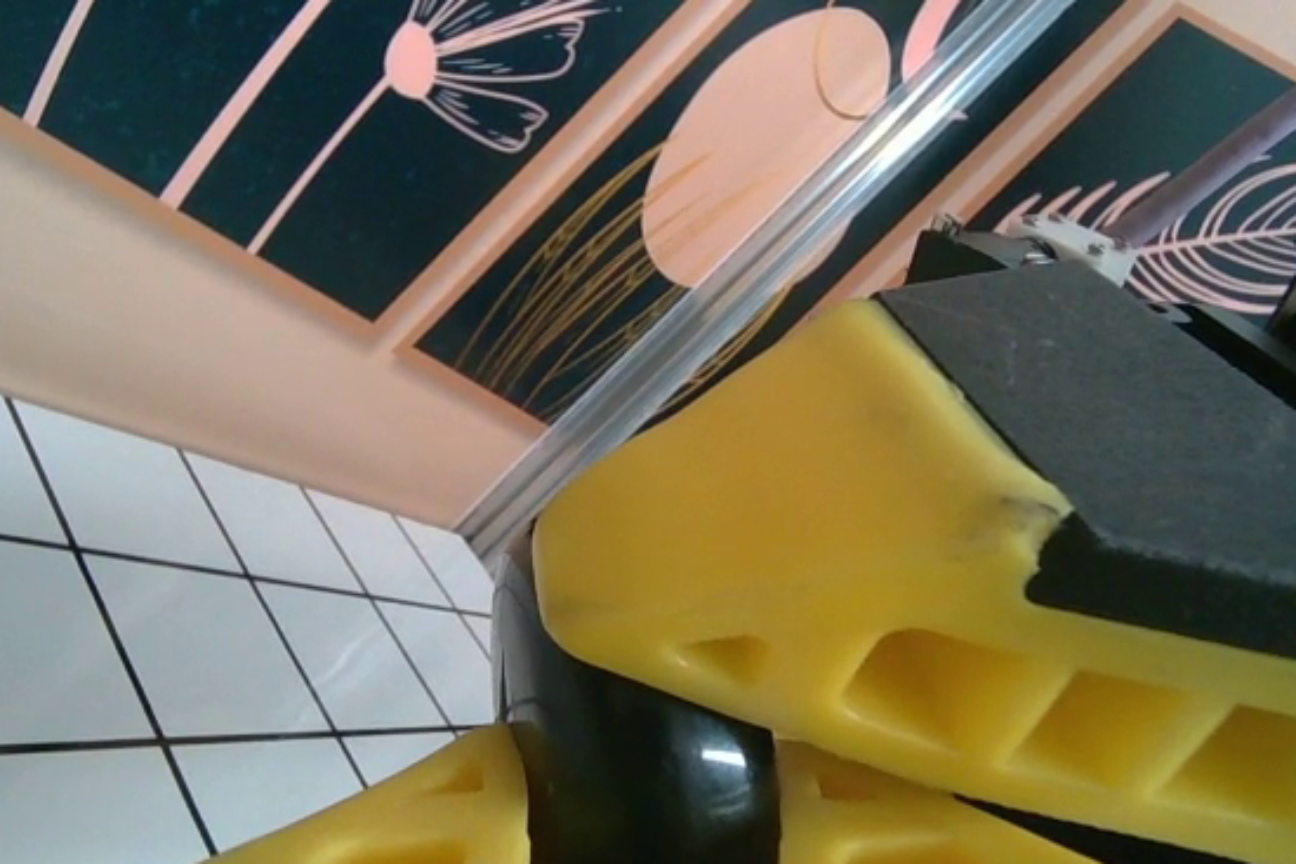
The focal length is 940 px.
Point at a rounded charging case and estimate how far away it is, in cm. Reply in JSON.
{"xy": [649, 843], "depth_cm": 6.9}
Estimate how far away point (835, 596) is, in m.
0.064
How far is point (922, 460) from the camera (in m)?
0.067
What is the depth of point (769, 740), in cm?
7.6
